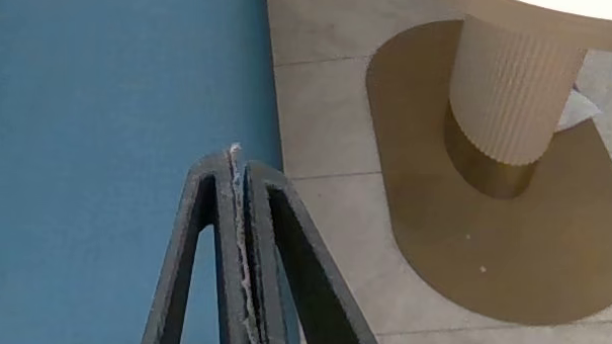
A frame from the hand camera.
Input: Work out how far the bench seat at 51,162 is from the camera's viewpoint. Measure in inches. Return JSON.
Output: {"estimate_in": 28.1}
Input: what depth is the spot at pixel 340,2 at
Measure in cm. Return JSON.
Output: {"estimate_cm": 178.6}
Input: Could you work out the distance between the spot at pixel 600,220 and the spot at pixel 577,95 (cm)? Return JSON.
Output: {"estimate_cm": 28.3}
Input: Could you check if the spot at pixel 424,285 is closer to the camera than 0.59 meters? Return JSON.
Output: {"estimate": false}
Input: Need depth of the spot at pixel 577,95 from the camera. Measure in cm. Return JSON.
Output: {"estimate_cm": 148.8}
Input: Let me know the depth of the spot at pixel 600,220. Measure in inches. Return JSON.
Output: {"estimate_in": 52.9}
